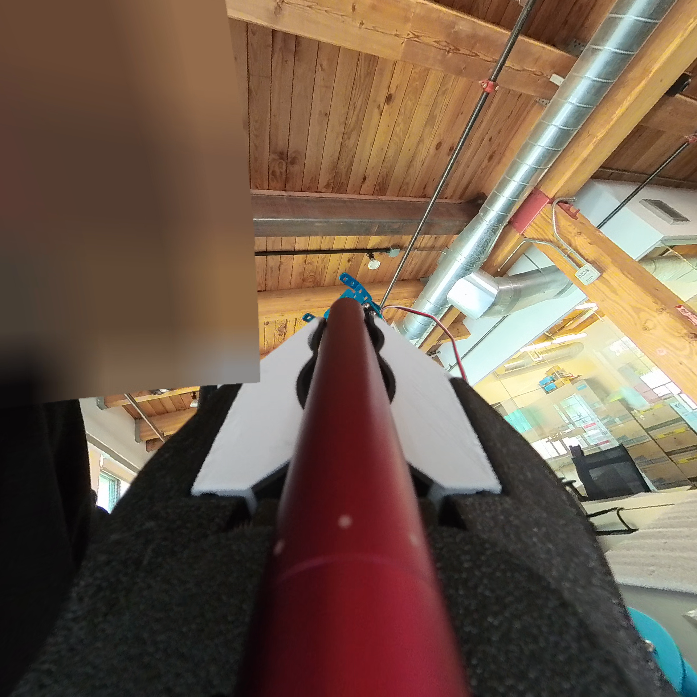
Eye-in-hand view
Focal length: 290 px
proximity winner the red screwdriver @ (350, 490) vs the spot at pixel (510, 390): red screwdriver @ (350, 490)
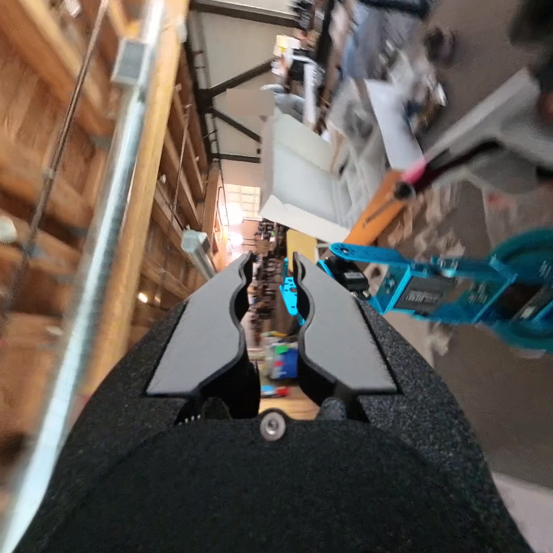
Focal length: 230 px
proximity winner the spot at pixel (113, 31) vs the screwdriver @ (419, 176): screwdriver @ (419, 176)
